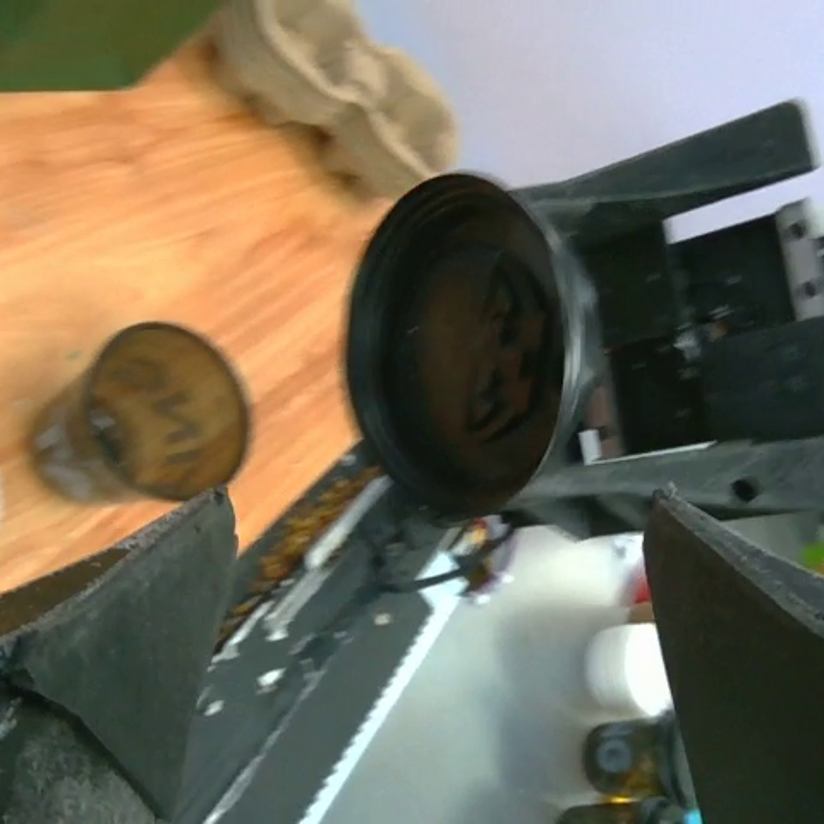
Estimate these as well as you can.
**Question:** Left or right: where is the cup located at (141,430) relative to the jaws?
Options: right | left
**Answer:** left

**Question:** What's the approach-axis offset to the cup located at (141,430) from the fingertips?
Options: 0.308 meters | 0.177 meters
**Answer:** 0.177 meters

